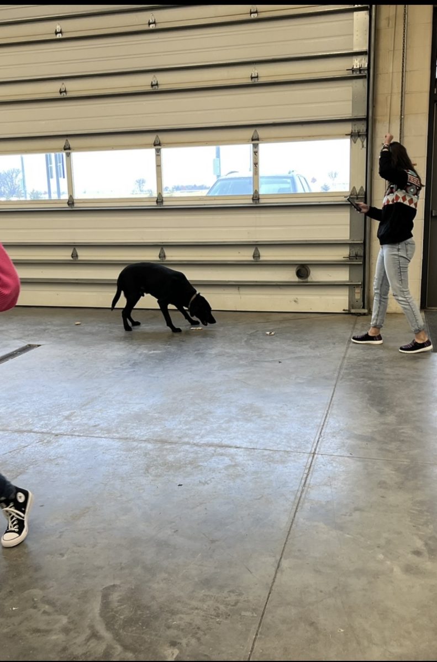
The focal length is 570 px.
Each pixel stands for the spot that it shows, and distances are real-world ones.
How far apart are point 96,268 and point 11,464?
5.17m

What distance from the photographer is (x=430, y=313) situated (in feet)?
22.8

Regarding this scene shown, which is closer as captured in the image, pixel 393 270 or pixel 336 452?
pixel 336 452

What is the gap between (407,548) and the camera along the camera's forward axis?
2287 mm

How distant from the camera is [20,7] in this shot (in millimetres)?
7820

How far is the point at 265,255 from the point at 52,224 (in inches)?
124

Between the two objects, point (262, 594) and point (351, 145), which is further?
point (351, 145)

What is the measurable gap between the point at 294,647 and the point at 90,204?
23.2ft

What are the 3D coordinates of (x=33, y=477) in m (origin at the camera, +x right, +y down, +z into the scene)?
(-0.98, 0.77, 3.02)

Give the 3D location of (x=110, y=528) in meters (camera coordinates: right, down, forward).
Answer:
(-0.47, 0.87, 2.51)

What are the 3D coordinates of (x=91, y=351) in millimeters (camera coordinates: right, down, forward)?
(-1261, 207, 5711)

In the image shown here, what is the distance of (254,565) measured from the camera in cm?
221

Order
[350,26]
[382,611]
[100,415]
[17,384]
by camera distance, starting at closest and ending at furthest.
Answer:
[382,611] < [100,415] < [17,384] < [350,26]

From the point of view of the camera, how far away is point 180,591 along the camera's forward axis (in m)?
2.08

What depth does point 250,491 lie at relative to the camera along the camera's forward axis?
9.17ft

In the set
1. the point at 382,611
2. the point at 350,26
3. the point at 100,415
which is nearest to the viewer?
the point at 382,611

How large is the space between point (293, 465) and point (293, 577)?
961mm

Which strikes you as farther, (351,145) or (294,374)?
(351,145)

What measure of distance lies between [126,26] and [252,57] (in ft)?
5.63

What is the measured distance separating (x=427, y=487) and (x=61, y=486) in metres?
1.82

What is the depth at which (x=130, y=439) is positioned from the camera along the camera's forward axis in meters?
3.48

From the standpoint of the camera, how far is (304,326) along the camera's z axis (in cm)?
658

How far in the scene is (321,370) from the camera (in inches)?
190
